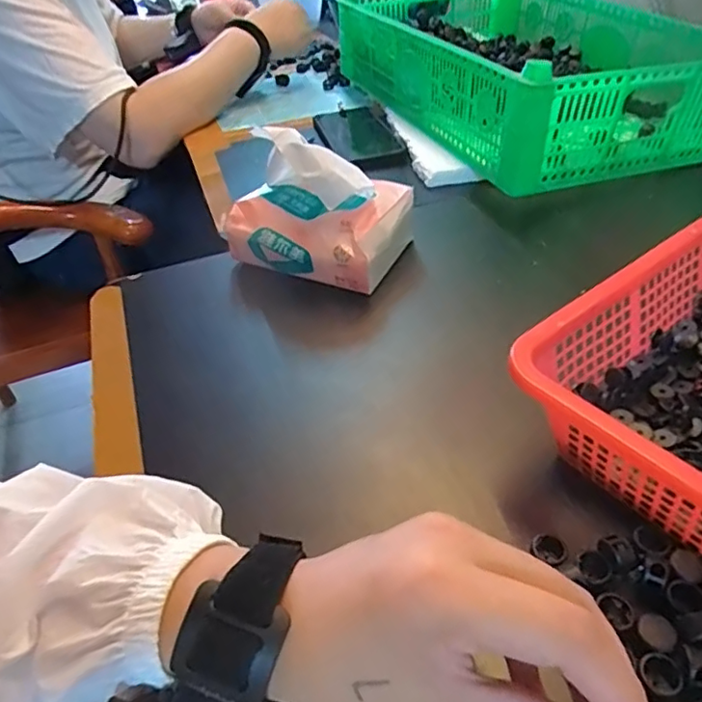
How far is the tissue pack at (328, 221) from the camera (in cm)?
47.2
